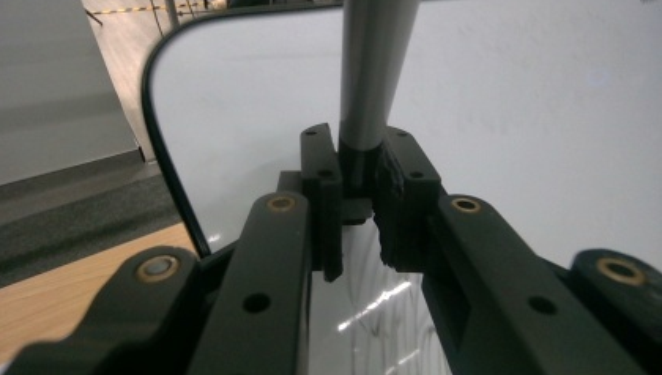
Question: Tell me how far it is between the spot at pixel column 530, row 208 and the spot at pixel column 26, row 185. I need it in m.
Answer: 1.577

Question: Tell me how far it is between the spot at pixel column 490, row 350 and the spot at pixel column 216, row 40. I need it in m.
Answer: 0.113

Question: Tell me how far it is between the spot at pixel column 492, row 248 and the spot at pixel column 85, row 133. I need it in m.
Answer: 1.498

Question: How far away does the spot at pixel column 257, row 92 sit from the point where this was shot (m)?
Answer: 0.113

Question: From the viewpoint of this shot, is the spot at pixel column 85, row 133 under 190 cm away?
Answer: Yes.

